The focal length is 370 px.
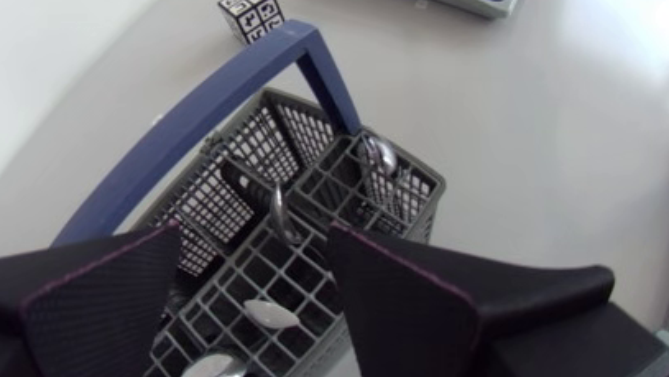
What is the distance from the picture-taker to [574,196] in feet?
0.963

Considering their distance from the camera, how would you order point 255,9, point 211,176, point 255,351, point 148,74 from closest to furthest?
1. point 255,351
2. point 211,176
3. point 255,9
4. point 148,74

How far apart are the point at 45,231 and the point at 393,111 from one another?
0.470 meters

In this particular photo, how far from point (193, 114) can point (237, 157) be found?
0.143 metres

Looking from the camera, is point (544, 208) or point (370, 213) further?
point (544, 208)

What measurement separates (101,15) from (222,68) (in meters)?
0.603

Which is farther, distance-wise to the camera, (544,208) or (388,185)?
(544,208)

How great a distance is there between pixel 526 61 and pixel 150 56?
53.9cm

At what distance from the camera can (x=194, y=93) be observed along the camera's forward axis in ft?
0.431

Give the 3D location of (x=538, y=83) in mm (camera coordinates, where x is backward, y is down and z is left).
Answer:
(-351, -102, -227)

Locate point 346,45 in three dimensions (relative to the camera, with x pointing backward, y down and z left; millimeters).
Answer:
(-429, -171, -18)

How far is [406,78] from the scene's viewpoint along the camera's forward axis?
1.275 feet

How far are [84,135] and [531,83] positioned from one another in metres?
0.599

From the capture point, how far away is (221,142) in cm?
25.0

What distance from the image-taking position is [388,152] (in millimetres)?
205

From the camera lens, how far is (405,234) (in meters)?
0.190

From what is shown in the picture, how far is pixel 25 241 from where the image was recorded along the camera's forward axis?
39.1 cm

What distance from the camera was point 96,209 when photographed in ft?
0.377

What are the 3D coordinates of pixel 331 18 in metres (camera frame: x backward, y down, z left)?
(-0.458, -0.222, -0.002)

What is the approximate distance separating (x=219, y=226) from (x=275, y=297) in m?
0.124

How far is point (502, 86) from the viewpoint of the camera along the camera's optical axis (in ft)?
1.180

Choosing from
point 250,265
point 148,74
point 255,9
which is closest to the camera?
point 250,265

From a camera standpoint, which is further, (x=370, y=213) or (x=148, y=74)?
(x=148, y=74)
